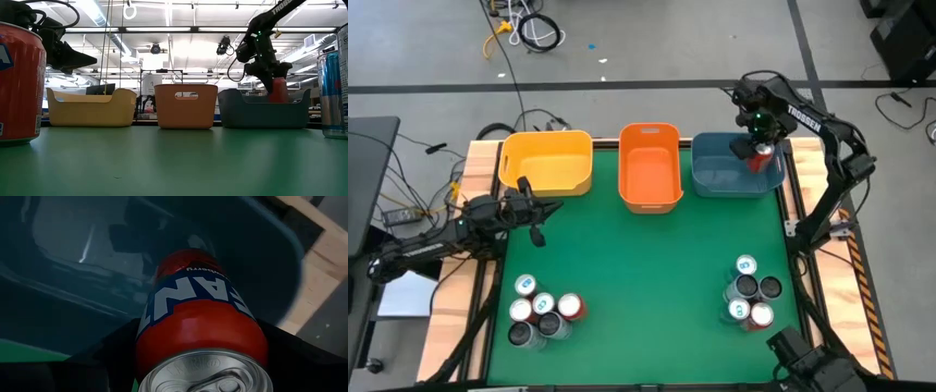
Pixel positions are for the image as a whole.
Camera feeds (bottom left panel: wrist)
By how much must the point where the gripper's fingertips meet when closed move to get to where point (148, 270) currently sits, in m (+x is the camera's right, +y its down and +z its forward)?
(-0.045, -0.049, 0.112)

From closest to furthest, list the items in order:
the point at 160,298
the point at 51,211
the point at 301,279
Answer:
the point at 160,298
the point at 301,279
the point at 51,211

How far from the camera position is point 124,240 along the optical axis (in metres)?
0.202

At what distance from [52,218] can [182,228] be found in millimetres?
138

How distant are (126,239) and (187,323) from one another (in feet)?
0.526

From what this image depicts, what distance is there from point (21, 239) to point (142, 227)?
130 millimetres

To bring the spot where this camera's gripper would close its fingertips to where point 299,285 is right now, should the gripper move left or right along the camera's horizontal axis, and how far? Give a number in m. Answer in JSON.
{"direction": "right", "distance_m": 0.080}

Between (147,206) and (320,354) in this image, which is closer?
(320,354)

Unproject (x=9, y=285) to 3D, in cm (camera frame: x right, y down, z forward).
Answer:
(-19.1, -1.1, 19.9)

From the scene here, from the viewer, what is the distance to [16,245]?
0.619ft

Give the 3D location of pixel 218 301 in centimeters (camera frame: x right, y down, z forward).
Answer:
(2.0, 0.3, 8.2)

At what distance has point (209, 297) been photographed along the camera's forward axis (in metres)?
0.084

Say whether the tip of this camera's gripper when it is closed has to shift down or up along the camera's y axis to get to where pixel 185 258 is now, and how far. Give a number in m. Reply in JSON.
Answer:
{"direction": "up", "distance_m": 0.044}

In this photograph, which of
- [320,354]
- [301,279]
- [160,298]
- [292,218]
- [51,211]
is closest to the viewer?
[320,354]

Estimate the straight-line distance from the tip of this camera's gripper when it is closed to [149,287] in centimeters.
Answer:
13.3

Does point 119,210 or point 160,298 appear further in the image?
point 119,210

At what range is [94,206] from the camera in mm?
182

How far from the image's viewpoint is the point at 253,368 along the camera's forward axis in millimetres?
71

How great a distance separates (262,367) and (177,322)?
0.127ft

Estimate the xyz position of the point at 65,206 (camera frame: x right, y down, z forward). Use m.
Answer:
(-0.114, -0.091, 0.178)

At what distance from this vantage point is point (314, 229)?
0.229 metres

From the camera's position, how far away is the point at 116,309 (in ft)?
0.786

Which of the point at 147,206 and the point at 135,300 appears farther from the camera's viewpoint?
the point at 135,300

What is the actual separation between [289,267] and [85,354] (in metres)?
0.141

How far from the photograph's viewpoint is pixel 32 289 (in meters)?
0.209

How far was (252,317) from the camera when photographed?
3.34 inches

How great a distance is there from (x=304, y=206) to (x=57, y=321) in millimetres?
322
